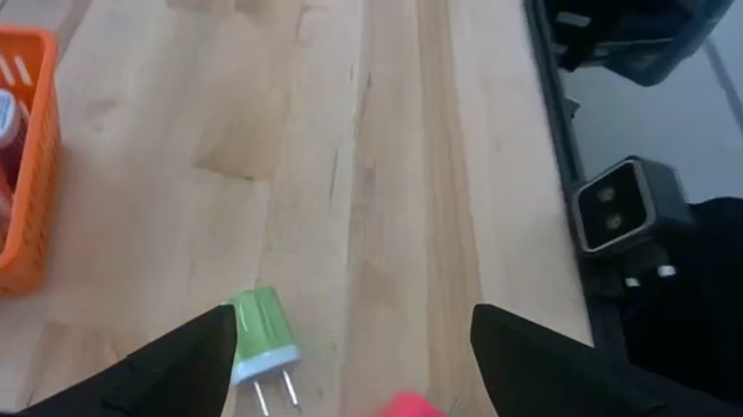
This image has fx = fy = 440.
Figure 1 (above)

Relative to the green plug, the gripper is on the right.
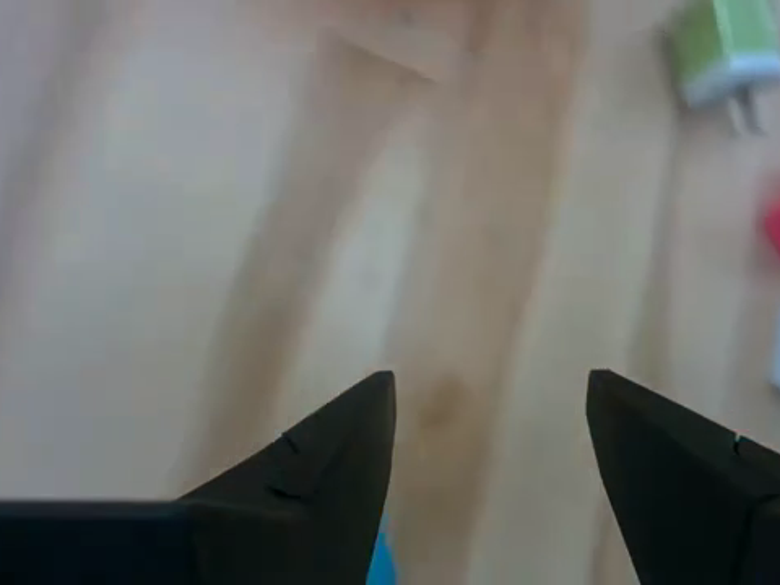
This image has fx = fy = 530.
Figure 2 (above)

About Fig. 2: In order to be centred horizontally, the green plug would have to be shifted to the left.
